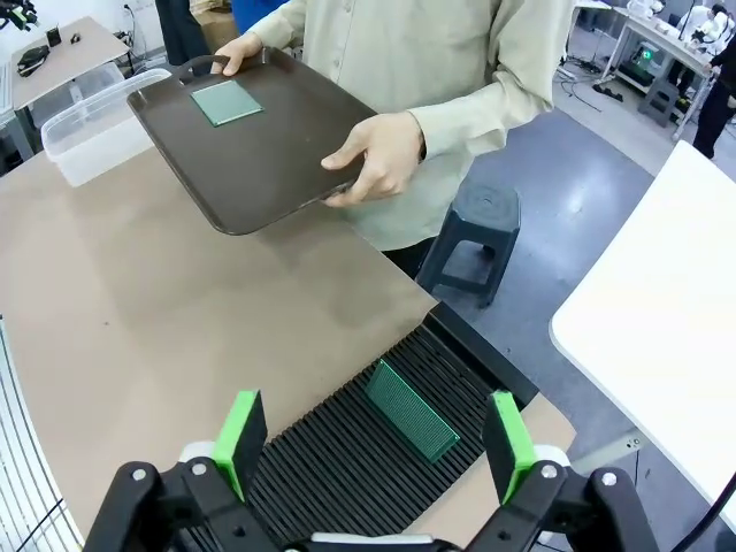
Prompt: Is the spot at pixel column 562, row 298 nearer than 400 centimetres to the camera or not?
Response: Yes

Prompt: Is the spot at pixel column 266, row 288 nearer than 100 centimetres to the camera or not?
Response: Yes

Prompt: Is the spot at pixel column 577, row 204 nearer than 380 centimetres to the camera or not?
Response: Yes

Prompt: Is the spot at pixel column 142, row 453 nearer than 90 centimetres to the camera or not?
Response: Yes

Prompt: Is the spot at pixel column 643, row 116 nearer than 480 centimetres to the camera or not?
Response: Yes

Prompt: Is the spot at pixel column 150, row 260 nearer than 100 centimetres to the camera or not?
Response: Yes

